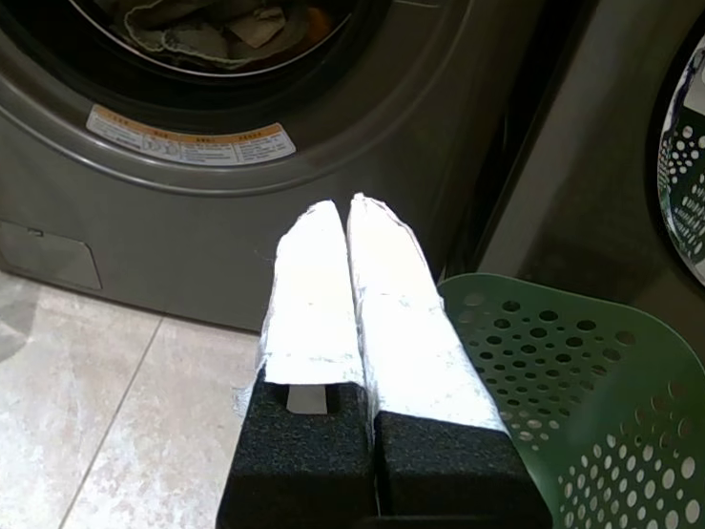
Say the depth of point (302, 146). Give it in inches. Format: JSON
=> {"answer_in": 25.8}
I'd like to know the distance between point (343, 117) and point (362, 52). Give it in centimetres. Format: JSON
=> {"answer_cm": 7.6}
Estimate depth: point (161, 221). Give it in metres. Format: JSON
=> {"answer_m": 0.745}
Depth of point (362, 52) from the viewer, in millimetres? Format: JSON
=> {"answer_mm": 566}
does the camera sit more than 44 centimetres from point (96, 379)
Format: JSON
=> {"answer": true}
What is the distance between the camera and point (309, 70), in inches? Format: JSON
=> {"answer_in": 23.3}
